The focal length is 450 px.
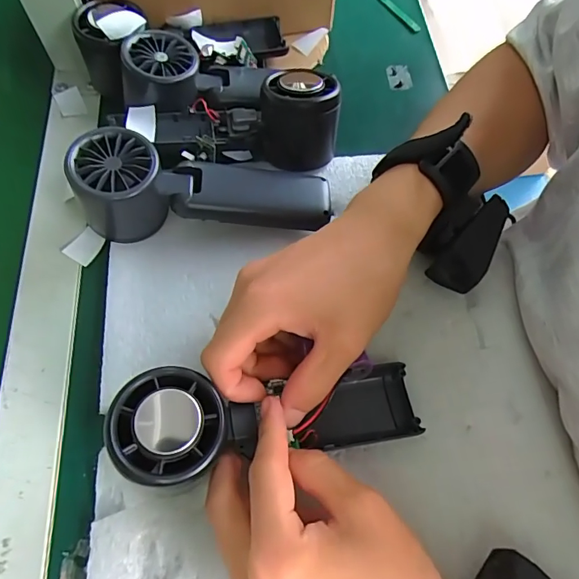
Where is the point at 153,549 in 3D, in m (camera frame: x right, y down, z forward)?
(-0.071, 0.136, 0.236)

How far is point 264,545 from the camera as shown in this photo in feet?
0.574

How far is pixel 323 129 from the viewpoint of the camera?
31.6cm

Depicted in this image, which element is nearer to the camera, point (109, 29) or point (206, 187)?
point (206, 187)

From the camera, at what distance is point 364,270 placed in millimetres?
223

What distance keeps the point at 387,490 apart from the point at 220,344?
127 mm

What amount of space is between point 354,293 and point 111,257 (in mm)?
173

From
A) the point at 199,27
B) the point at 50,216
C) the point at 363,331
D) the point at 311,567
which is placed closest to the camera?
the point at 311,567

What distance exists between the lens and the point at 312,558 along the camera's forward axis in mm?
170

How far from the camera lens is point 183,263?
0.997 feet

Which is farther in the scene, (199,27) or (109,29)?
(199,27)

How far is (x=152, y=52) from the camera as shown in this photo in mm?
320

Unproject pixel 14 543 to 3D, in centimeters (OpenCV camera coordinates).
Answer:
(-14.9, 13.7, 24.3)

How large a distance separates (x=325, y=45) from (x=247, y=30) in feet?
0.233

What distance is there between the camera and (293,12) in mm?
419

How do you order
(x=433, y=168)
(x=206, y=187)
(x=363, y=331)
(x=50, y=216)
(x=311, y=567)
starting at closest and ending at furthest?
(x=311, y=567) → (x=363, y=331) → (x=433, y=168) → (x=206, y=187) → (x=50, y=216)

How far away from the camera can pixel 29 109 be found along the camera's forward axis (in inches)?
17.22

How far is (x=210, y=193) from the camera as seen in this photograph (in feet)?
0.956

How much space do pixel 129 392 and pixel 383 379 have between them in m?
0.144

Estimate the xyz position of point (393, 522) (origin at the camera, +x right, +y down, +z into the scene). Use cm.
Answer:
(4.4, 9.8, 18.9)

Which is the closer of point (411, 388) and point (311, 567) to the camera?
point (311, 567)

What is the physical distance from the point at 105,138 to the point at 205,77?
0.359ft

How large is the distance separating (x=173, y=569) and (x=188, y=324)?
5.30 inches
